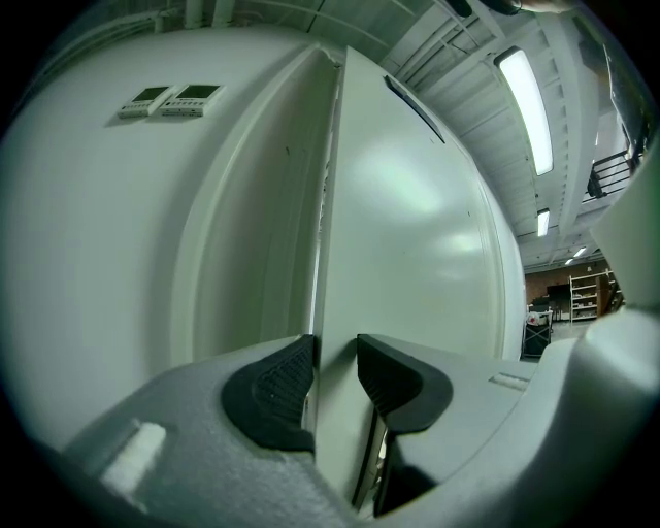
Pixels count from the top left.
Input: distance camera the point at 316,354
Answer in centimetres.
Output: Approximately 10.7 centimetres
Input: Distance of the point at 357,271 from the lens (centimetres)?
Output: Approximately 12.8 centimetres
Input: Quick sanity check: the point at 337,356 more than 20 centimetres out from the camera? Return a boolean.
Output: False
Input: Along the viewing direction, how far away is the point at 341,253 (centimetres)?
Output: Approximately 12.5 centimetres
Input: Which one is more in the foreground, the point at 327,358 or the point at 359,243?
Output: The point at 327,358
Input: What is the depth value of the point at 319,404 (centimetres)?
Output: Approximately 9.7 centimetres
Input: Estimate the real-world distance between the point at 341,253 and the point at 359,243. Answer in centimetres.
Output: Approximately 1.9 centimetres
